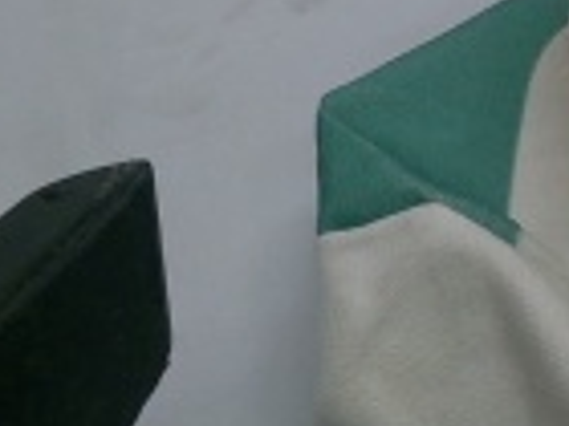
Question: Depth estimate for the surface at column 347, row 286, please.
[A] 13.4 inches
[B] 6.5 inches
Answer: [B]

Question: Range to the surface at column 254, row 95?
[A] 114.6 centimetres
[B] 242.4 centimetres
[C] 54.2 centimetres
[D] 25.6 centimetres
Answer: [D]

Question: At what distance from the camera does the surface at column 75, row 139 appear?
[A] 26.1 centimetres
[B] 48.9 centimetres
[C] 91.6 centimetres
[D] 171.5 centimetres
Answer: [A]

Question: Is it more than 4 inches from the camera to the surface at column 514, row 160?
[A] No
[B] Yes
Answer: [B]

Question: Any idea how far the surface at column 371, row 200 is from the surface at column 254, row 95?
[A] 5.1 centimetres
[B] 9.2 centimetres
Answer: [B]

